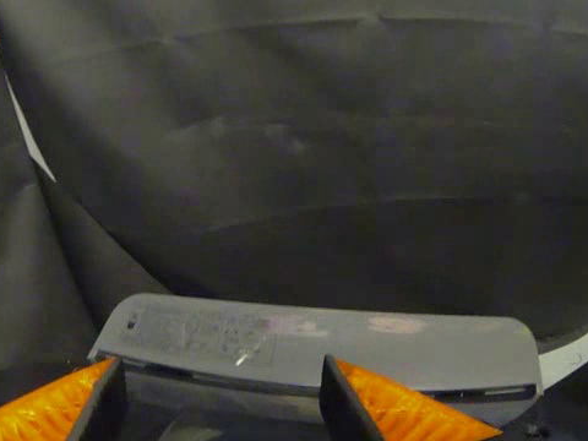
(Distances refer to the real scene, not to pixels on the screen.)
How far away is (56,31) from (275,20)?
0.850ft

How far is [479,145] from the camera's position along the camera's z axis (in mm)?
460

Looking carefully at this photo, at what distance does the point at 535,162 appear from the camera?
0.475 metres

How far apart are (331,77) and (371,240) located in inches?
10.28

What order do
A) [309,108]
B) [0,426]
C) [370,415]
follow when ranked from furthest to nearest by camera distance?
[309,108], [370,415], [0,426]

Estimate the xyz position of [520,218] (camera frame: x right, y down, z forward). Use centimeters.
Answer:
(34.7, 0.2, 52.8)

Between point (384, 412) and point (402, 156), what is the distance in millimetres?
408

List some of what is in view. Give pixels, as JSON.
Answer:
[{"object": "grey panel", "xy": [319, 343]}]

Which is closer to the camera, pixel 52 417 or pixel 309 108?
pixel 52 417

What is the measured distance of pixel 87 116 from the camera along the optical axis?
1.380ft

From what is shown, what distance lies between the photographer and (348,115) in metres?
0.437

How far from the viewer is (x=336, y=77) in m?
0.408

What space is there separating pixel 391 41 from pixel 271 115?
0.559ft

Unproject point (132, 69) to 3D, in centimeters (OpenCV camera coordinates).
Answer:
(-18.1, -20.1, 39.7)

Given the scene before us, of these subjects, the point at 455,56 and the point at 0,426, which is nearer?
the point at 0,426

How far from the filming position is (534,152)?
466 millimetres

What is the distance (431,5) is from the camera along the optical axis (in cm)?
35.3

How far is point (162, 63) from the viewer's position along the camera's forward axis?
395 mm
